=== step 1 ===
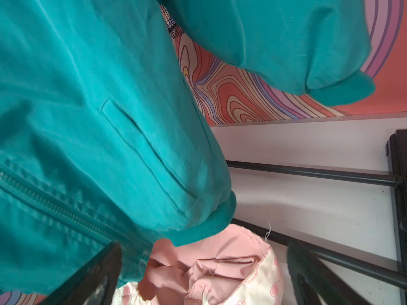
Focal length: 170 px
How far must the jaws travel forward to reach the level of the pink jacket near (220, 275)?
Approximately 10.3 cm
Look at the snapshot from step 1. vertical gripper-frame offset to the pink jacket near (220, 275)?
20.1 cm down
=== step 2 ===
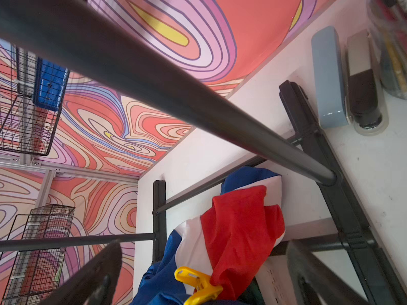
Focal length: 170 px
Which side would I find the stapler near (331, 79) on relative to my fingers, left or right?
Right
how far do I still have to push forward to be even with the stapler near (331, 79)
Approximately 22.6 cm
